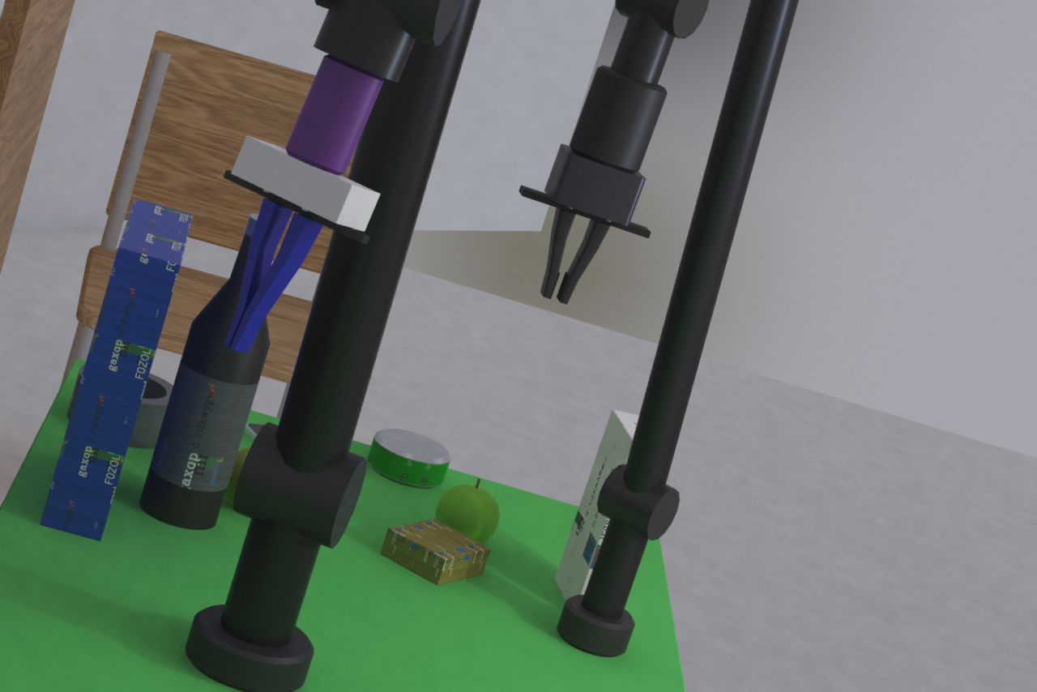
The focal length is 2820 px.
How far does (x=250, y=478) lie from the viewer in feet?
7.607

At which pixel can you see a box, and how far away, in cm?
(117, 369), 251.9 cm

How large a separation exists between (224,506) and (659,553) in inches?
20.39

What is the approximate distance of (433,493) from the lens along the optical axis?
2.977 metres

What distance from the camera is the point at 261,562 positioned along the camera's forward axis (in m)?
2.343

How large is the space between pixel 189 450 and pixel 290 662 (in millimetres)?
348

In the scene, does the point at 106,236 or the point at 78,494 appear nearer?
the point at 78,494

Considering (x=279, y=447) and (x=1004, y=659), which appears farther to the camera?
(x=1004, y=659)

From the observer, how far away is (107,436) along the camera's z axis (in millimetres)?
2536

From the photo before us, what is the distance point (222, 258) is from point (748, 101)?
4.409m

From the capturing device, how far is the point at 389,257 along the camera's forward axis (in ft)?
7.388

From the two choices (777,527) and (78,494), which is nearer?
(78,494)

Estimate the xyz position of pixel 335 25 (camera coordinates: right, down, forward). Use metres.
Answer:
(-0.123, -0.215, 1.897)

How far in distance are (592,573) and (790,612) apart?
3.003 m

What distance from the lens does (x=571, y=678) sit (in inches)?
102.53

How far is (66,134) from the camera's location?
6515mm

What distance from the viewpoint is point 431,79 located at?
7.198ft

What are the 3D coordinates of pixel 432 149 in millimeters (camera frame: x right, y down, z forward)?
(-68, -155, 2229)
